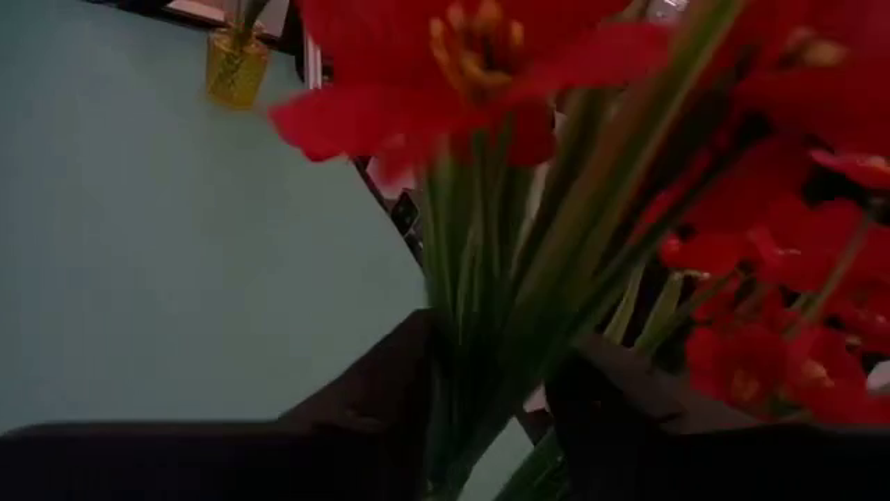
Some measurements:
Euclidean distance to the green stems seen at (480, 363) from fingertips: 1 in.
